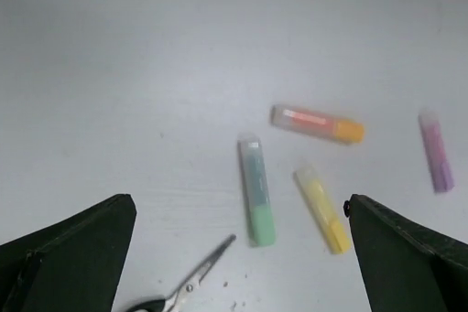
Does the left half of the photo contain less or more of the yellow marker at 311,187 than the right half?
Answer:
Less
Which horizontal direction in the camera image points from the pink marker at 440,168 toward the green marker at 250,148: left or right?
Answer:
Left
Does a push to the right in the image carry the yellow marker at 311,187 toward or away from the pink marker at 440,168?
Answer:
Toward
